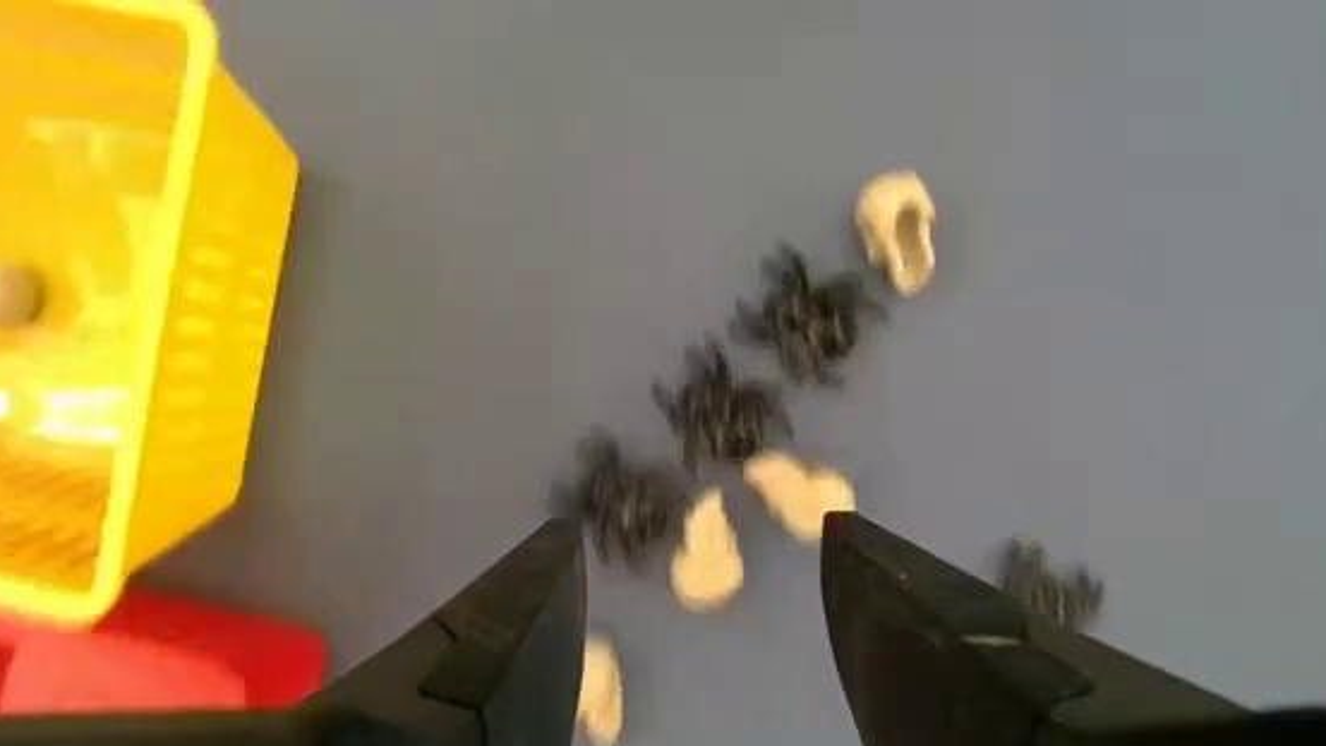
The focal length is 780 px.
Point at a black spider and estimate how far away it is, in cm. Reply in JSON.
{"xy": [802, 325], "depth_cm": 18.2}
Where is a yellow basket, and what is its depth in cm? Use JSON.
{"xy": [77, 157], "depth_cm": 19.8}
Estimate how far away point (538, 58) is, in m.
0.192
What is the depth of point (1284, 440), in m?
0.171
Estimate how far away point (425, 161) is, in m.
0.195
